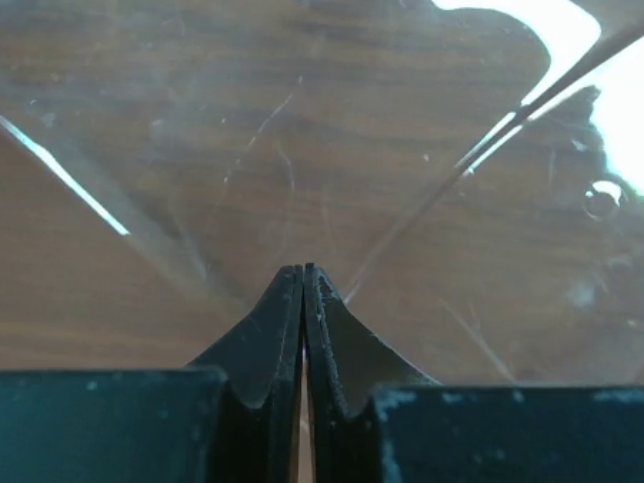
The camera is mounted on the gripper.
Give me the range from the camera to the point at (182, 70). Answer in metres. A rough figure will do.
Somewhere near 0.19 metres.
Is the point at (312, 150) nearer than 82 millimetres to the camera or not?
No
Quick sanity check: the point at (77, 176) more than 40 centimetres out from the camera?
No
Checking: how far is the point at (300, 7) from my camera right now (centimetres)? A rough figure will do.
Roughly 18 centimetres from the viewpoint.
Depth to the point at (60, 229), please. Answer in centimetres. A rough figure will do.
I'd say 22 centimetres.
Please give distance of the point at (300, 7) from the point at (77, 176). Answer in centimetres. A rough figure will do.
Estimated: 10 centimetres.
